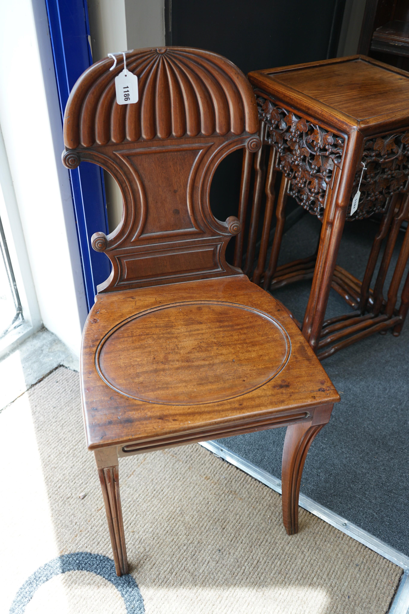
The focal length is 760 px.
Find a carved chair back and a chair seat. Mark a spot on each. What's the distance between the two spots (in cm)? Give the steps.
Carved chair back: at (164, 159), depth ≈ 133.0 cm
Chair seat: at (194, 365), depth ≈ 123.7 cm
Gap across the image ≈ 35.9 cm
Depth gap = 133.0 − 123.7 = 9.3 cm
Straight-line distance = √(gap across the image² + depth gap²) = √(35.9² + 9.3²) = 37.1 cm
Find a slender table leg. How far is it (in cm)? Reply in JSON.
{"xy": [330, 241], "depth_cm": 156.1}
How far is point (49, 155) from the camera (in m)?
1.48
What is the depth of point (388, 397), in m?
1.74
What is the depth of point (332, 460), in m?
1.58
